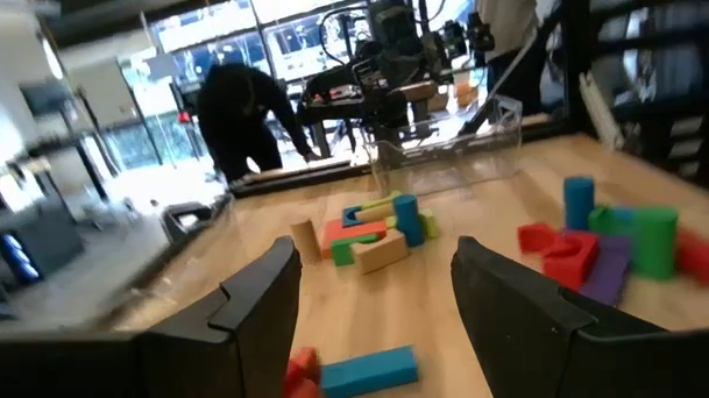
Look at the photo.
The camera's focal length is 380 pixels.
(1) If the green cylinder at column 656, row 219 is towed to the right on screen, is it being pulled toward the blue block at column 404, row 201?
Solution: No
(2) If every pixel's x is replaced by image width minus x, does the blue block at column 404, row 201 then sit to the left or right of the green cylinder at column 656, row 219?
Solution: Right
